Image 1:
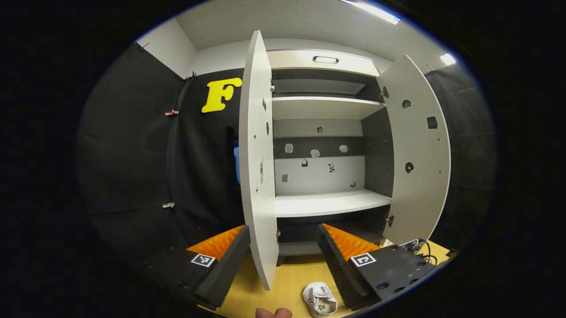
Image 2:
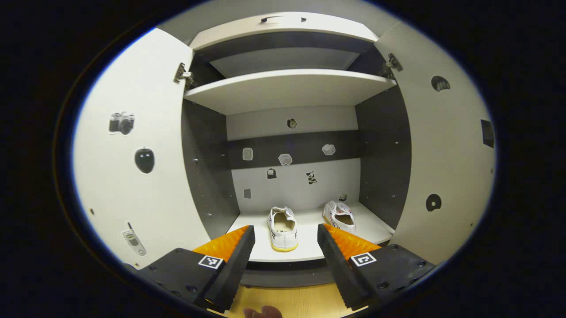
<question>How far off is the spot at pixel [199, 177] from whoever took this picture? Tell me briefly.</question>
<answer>Maybe 0.301 meters.</answer>
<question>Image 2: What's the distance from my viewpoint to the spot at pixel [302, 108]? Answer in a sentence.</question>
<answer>The depth is 0.473 meters.</answer>
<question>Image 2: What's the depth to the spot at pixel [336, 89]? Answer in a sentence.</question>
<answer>Its depth is about 0.300 meters.</answer>
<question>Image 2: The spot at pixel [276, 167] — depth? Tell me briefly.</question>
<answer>About 0.514 meters.</answer>
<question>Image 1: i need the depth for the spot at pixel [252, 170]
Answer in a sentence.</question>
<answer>The spot at pixel [252, 170] sits about 0.215 meters away.</answer>
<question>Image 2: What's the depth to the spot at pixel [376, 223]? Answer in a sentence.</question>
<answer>I'd say 0.334 meters.</answer>
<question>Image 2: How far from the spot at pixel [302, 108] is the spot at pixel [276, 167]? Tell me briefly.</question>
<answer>Around 0.260 meters, point to point.</answer>
